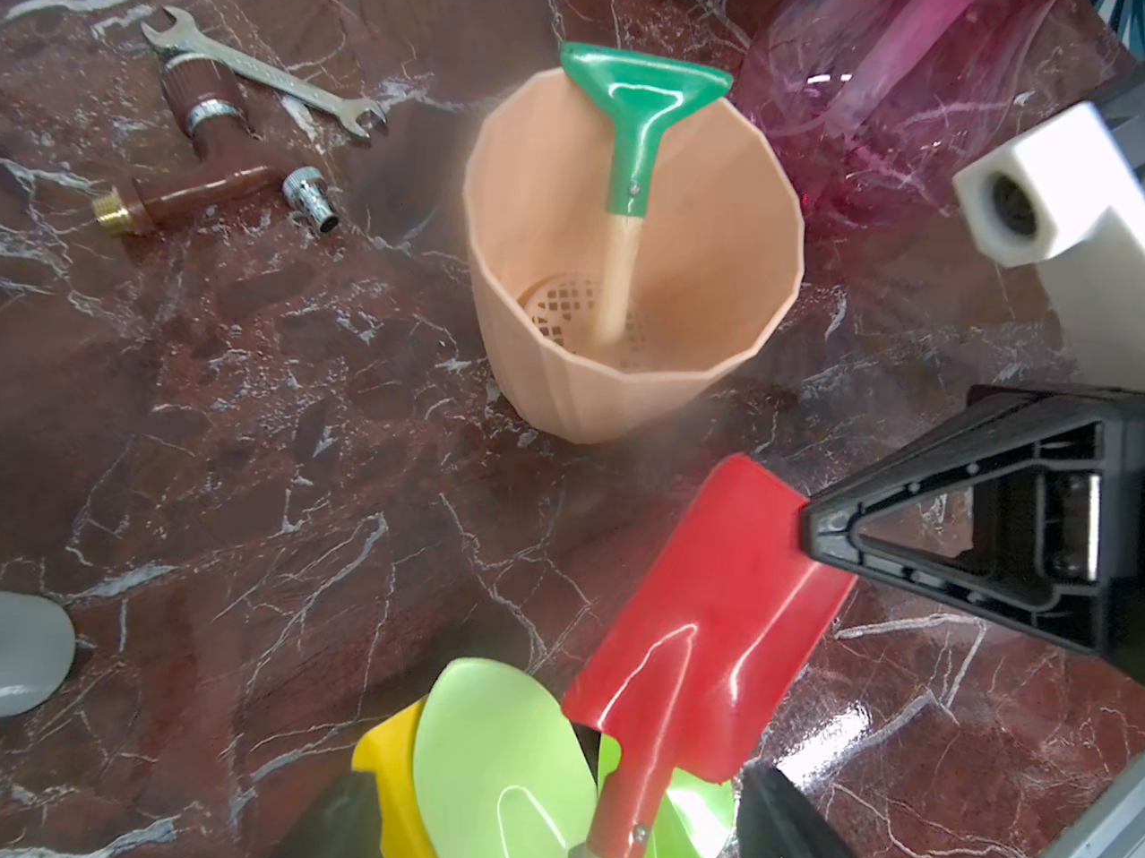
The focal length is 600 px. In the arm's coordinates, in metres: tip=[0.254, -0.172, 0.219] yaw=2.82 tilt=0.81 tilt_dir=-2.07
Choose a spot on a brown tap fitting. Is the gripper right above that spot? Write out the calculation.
Brown tap fitting: at (244, 165)
Spot straight below the gripper: (479, 713)
Error right in the picture ≈ -0.137 m
Error up in the picture ≈ 0.260 m
Picture right, in the arm's axes = (cos(yaw), sin(yaw)) = (cos(2.82), sin(2.82)) = (-0.949, 0.316)
Picture up, in the arm's axes = (-sin(yaw), cos(yaw)) = (-0.316, -0.949)
Move = error right · picture right + error up · picture up = -0.137 · (-0.949, 0.316) + 0.260 · (-0.316, -0.949) = (0.048, -0.290) m
Target = tip + move = (0.254, -0.172) + (0.048, -0.290) = (0.302, -0.462) m
Length of the move = √(0.048² + (-0.290)²) = 0.294 m
Lined up (within 0.02 m)? 0.294 ≥ 0.02, so no
